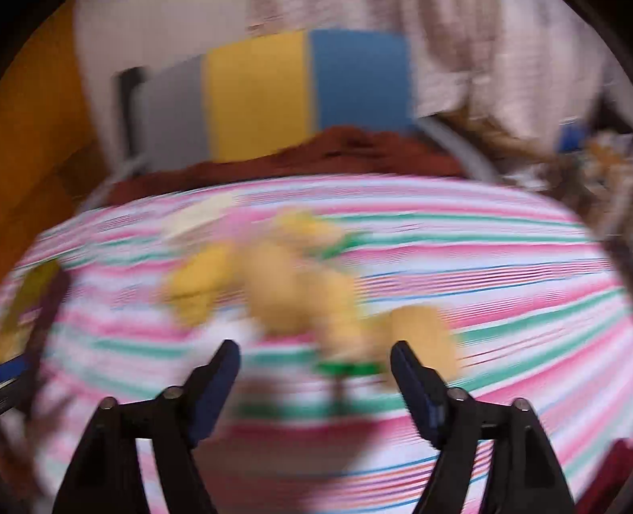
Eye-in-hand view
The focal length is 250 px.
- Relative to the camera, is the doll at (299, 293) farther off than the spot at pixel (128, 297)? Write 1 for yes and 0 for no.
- 0
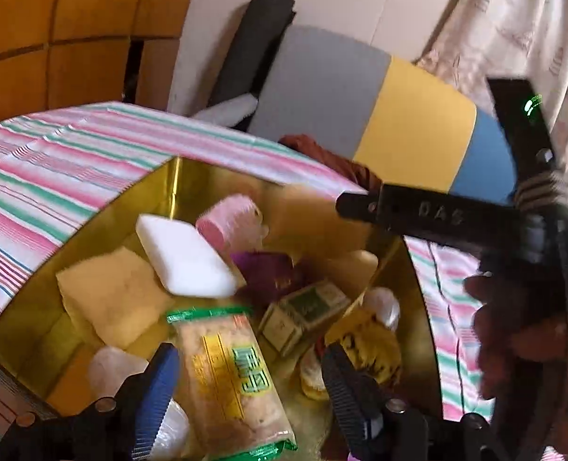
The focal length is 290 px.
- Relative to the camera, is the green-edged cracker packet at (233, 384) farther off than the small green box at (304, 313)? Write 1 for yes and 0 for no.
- 0
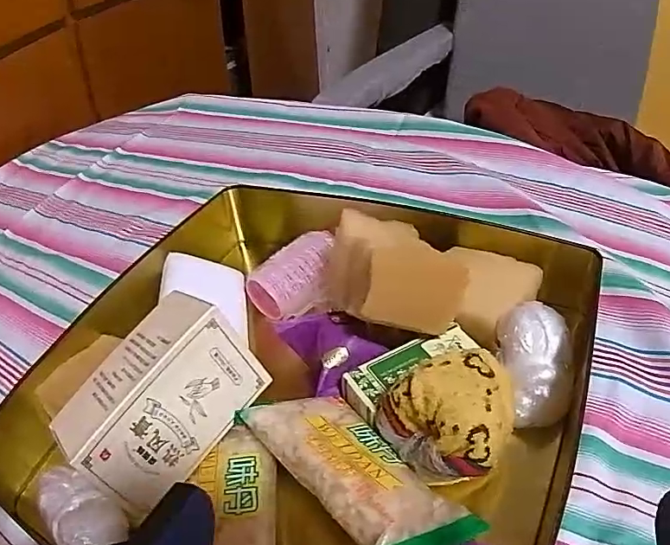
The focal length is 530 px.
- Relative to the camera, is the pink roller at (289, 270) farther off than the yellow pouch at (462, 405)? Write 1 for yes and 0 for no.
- 1
